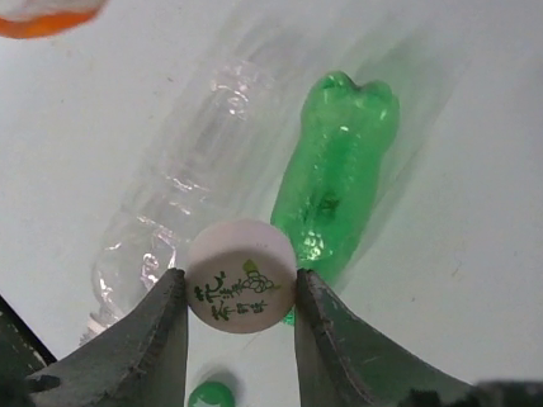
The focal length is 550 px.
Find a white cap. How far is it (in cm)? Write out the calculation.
Pixel: (241, 266)
Edge pixels: (241, 219), (241, 332)
Size in pixels = 332 - 219 = 113 px
Actual size ≈ 3.0 cm
Distance from the camera = focal length · actual size / size in pixels = 550 · 3.0 / 113 = 14.6 cm
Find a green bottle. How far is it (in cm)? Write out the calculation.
Pixel: (349, 118)
Edge pixels: (289, 162), (375, 189)
Size in pixels = √((375 - 289)² + (189 - 162)²) = 90 px
Actual size ≈ 5.6 cm
Distance from the camera = focal length · actual size / size in pixels = 550 · 5.6 / 90 = 34.2 cm
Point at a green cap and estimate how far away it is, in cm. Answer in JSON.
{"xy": [211, 401], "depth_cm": 35.0}
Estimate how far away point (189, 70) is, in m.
0.413
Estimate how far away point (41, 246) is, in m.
0.401
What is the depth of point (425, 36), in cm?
39.2
